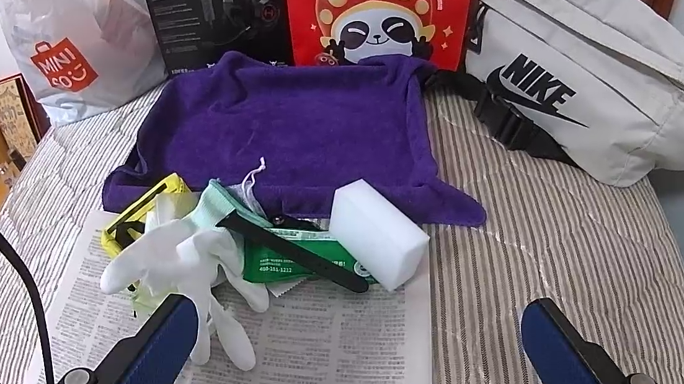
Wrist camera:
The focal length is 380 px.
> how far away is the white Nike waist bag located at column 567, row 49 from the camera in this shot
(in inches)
That's 14 inches.
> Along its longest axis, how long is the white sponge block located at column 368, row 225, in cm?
Somewhere around 9 centimeters.
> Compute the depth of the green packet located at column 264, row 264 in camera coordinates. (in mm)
Roughly 305 millimeters from the viewpoint.
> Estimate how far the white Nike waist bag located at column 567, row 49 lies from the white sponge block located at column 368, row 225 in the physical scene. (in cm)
Best guess: 29 centimeters.
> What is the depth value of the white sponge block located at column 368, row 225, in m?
Around 0.29 meters.
